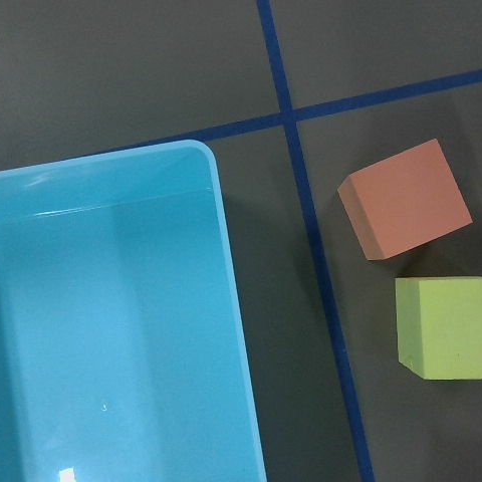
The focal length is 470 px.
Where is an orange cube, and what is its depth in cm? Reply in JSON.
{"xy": [403, 201], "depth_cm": 30.4}
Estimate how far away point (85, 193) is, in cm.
32.2
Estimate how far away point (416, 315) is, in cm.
31.1
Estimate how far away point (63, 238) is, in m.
0.359
